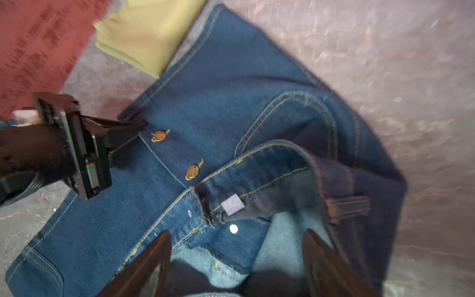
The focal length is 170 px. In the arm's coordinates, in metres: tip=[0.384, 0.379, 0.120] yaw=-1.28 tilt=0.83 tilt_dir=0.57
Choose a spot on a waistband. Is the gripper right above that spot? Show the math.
Waistband: at (257, 165)
Going straight down, the gripper lands at: (259, 225)
Gap right in the image ≈ 0.002 m
Gap up in the image ≈ 0.056 m
Image right, in the arm's axes = (cos(yaw), sin(yaw)) = (cos(-1.28), sin(-1.28)) = (0.287, -0.958)
Image up, in the arm's axes = (-sin(yaw), cos(yaw)) = (0.958, 0.287)
Move = gap right · image right + gap up · image up = 0.002 · (0.287, -0.958) + 0.056 · (0.958, 0.287) = (0.054, 0.014) m
Target = tip + move = (0.384, 0.379) + (0.054, 0.014) = (0.438, 0.393) m
Length of the move = √(0.054² + 0.014²) = 0.056 m
Lined up (within 0.02 m)? 0.056 ≥ 0.02, so no
